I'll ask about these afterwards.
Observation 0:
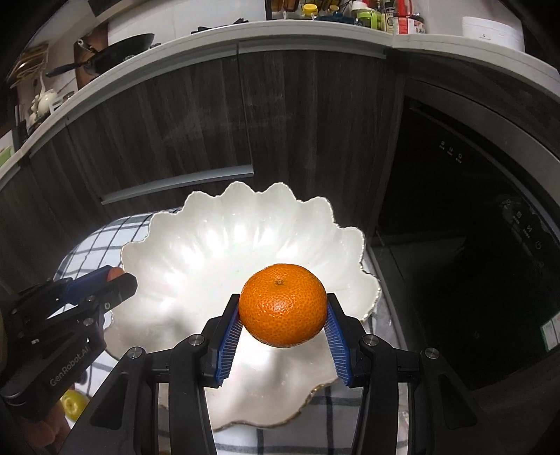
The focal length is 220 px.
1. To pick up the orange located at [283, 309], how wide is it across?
4.4 cm
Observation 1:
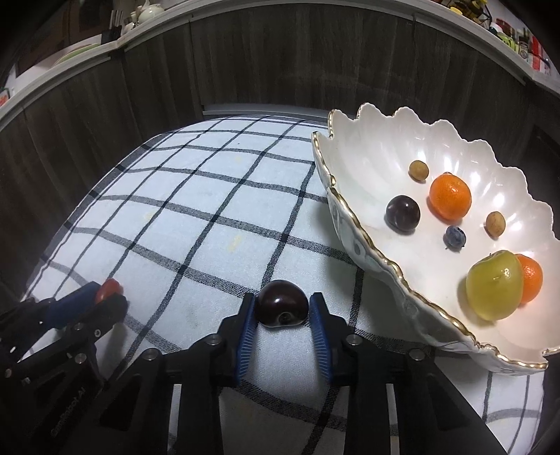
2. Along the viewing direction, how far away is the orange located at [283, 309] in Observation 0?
9.2 cm
